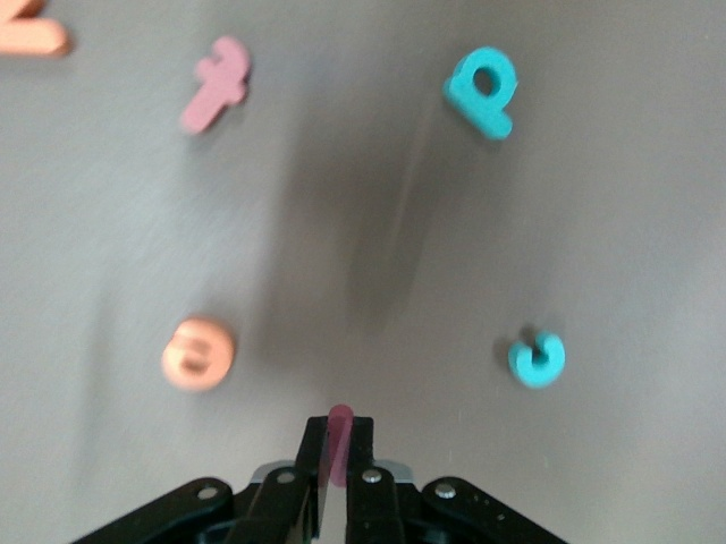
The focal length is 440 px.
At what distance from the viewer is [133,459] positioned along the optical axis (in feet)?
0.592

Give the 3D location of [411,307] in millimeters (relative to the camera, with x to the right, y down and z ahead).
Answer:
(19, 13, 190)

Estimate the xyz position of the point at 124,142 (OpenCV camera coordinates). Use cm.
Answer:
(-8.7, -4.8, 15.6)

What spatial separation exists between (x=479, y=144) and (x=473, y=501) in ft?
0.442

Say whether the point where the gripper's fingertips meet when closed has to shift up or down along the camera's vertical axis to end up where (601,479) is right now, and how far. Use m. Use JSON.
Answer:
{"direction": "down", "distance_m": 0.046}

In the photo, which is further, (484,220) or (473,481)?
(473,481)

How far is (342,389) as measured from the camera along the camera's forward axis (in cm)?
19.2

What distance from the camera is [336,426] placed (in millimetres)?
154

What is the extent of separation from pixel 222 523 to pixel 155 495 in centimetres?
10.2

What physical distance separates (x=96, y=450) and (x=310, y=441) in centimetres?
10.0

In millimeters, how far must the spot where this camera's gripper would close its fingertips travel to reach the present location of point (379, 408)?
37

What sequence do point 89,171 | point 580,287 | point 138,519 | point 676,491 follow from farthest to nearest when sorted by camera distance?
point 676,491 → point 580,287 → point 89,171 → point 138,519

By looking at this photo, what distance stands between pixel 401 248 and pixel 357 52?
0.077m

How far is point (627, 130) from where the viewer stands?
7.60 inches

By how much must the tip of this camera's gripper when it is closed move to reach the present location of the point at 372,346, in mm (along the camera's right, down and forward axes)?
(13, -32, 26)

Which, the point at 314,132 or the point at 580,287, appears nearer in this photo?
the point at 314,132

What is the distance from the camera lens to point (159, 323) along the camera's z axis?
171 mm

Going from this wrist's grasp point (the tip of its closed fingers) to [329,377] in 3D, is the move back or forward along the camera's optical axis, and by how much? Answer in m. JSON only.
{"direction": "forward", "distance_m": 0.025}

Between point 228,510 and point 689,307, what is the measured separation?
23.0 centimetres

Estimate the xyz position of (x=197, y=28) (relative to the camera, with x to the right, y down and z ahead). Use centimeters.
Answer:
(-5.9, -8.7, 15.3)

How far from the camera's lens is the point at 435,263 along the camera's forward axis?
188 mm

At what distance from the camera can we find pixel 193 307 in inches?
6.79

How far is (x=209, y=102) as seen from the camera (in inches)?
5.97

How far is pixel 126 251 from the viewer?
0.163 meters

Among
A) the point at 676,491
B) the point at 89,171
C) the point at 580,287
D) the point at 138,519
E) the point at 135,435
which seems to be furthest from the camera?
the point at 676,491

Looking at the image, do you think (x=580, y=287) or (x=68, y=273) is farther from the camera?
(x=580, y=287)

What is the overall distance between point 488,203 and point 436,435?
0.109m
